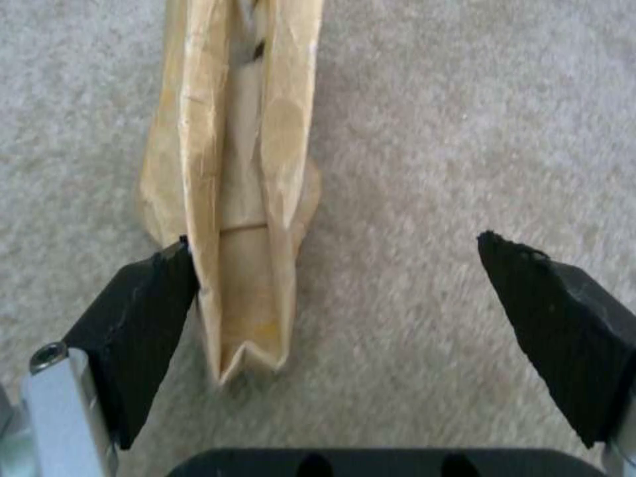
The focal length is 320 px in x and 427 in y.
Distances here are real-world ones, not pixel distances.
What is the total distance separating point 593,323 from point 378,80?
0.522ft

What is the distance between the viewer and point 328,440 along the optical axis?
11.1cm

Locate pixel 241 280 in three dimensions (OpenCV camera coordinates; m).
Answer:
(-0.027, 0.011, 0.115)

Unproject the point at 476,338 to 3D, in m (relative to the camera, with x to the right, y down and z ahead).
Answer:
(0.066, 0.031, 0.133)

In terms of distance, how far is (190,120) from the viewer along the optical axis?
106mm

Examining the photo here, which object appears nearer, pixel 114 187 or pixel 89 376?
pixel 89 376

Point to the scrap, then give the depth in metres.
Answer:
[236,165], 0.116 metres

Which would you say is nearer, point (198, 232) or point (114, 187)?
point (198, 232)

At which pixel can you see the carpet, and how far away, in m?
[464, 132], 0.190 m

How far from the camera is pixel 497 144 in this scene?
189 mm

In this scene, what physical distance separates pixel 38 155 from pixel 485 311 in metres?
0.21

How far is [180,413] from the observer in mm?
109

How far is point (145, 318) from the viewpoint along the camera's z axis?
8.5cm

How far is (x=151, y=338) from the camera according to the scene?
3.44 inches

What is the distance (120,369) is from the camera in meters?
0.07

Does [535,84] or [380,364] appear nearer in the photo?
[380,364]

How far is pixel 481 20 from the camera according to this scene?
253 millimetres

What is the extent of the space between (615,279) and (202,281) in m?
0.19
